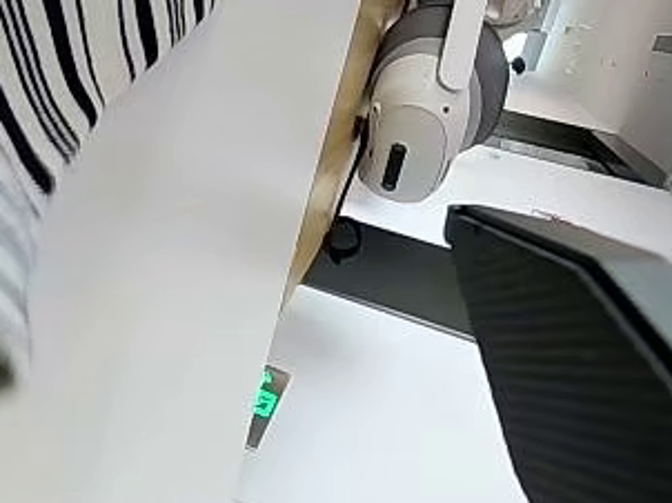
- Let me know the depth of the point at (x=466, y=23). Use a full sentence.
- The distance from the camera to the point at (x=466, y=23) is 54.1 cm.
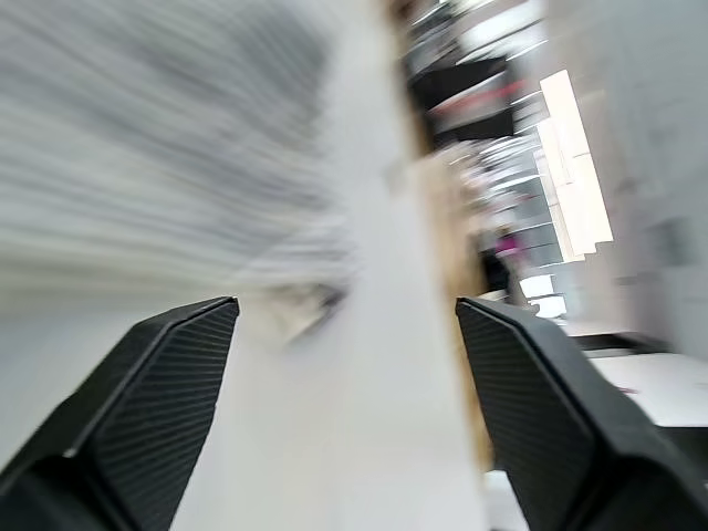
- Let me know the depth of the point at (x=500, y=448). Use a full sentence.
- The distance from the camera to the point at (x=500, y=448) is 7.6 cm.
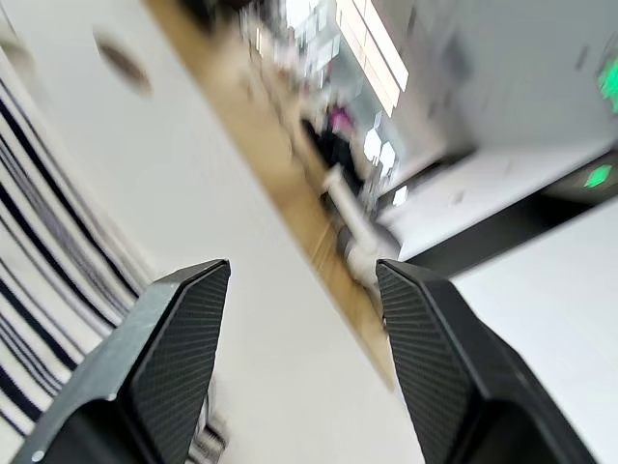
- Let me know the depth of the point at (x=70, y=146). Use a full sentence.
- The distance from the camera to the point at (x=70, y=146) is 16.8 cm.
